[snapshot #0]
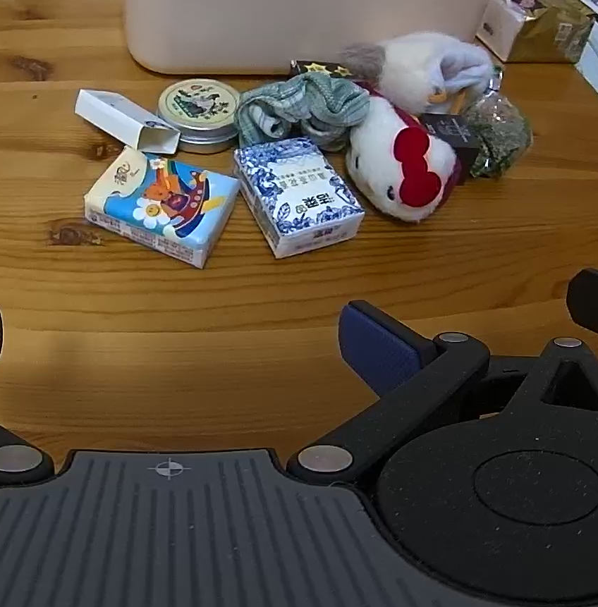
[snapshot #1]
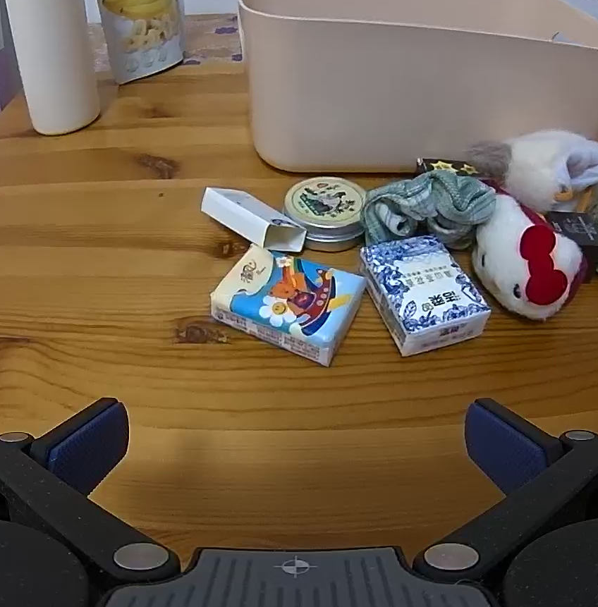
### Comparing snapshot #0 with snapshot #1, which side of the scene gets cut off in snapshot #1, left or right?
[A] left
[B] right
[B] right

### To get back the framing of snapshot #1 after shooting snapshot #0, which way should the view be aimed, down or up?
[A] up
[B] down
[A] up

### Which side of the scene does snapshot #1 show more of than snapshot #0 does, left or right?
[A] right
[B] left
[B] left

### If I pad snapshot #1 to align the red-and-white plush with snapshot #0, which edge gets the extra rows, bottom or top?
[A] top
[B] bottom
[B] bottom

